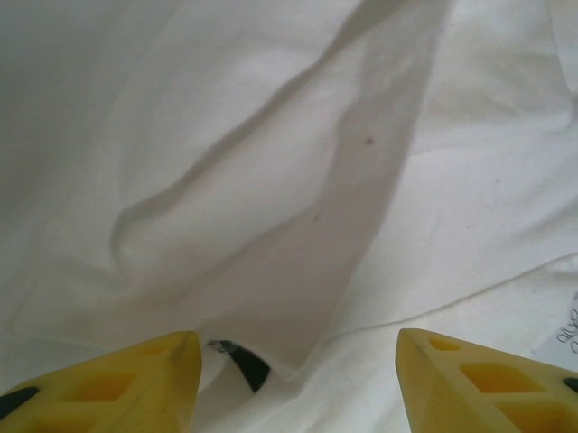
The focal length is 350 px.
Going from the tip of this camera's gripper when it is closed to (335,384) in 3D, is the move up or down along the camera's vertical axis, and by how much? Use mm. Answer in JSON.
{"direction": "down", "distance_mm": 26}

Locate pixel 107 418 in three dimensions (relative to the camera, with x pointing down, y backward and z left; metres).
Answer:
(0.032, -0.055, 0.029)

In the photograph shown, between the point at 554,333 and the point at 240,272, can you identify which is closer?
the point at 240,272

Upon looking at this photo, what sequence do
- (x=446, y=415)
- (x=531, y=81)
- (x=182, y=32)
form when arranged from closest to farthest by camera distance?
(x=446, y=415)
(x=182, y=32)
(x=531, y=81)

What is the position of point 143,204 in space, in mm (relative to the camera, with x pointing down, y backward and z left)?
(-4, -115, 49)

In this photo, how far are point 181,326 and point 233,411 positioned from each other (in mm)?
35

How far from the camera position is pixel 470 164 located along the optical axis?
0.441 ft

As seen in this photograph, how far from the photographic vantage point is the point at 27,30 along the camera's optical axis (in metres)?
0.108

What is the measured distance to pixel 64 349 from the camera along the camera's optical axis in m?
0.111

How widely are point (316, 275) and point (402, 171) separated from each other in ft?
0.163

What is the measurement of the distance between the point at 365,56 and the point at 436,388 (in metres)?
0.109

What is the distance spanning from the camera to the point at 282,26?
121mm

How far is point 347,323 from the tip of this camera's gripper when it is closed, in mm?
38

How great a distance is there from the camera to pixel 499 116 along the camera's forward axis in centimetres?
13.6

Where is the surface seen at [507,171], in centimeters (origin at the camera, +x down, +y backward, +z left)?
(-1.8, -13.7, -8.5)

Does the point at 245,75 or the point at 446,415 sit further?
the point at 245,75

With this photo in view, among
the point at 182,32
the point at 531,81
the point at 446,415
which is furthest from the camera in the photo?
the point at 531,81

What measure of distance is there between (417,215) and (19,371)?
0.142m

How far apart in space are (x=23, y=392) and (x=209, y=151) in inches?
3.15

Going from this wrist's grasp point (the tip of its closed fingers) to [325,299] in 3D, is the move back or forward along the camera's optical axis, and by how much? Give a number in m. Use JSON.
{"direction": "forward", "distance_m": 0.032}

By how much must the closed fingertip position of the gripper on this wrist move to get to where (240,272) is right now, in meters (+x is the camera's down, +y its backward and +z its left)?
(-0.015, -0.027, 0.019)

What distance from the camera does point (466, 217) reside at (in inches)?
5.31

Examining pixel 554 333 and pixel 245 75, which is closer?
pixel 245 75

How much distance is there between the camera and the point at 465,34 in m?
0.133

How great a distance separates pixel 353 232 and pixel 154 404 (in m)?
0.083

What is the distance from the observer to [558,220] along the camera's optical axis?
0.142m

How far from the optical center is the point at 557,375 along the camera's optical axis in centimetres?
6.4
